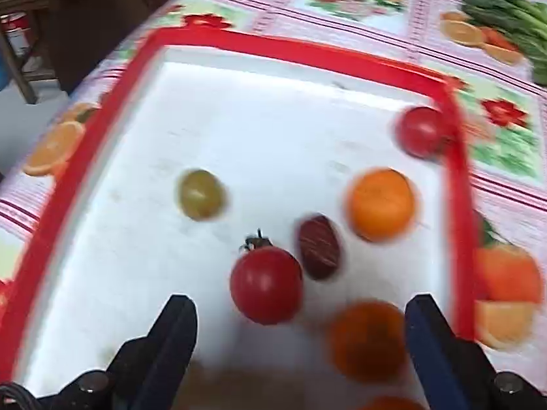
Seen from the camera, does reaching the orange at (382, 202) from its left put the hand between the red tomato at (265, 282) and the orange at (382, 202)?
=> Yes.
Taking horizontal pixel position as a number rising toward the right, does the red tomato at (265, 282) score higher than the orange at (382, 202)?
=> No.
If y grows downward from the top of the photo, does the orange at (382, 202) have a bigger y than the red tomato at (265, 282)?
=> No.
